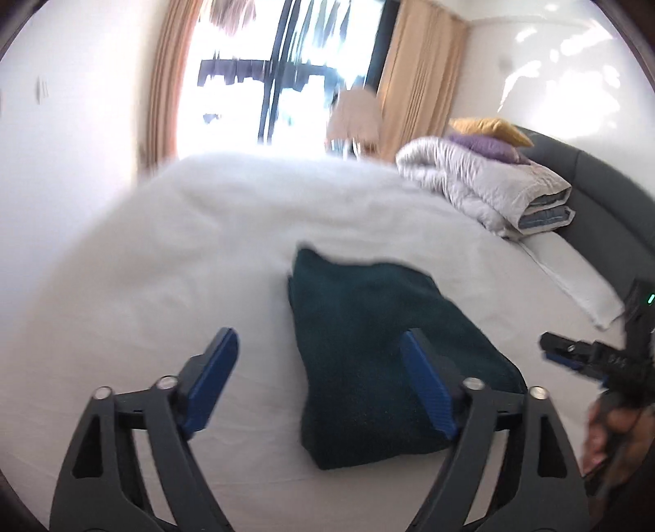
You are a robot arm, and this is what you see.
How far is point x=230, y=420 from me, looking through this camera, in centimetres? 20.4
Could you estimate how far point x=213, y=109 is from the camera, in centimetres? 240.4
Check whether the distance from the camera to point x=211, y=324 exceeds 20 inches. No.
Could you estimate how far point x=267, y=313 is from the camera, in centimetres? 34.7
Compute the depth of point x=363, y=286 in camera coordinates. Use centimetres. 36.6
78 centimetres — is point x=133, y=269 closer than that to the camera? Yes.
